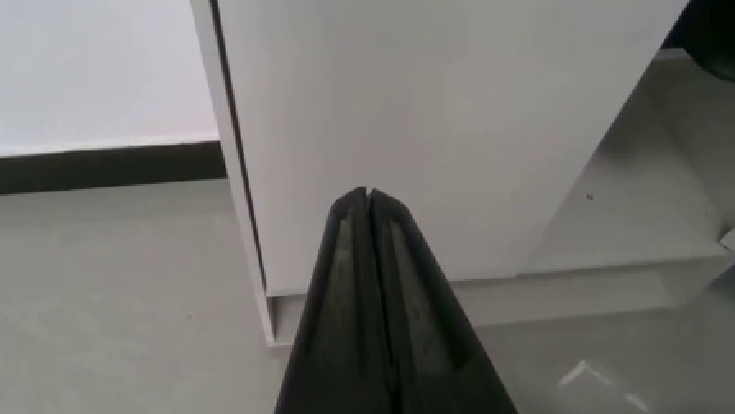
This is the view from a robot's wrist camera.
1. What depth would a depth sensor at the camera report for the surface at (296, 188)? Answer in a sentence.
The camera is 40.0cm from the surface at (296, 188).
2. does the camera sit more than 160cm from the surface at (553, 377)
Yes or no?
No.
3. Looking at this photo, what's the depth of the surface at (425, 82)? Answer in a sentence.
The camera is 34.5cm from the surface at (425, 82).
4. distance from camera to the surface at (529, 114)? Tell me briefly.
38.3cm, roughly.
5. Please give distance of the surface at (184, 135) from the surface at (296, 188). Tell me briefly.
Somewhere around 34.7cm.
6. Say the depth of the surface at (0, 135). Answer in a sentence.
The depth is 63.2cm.
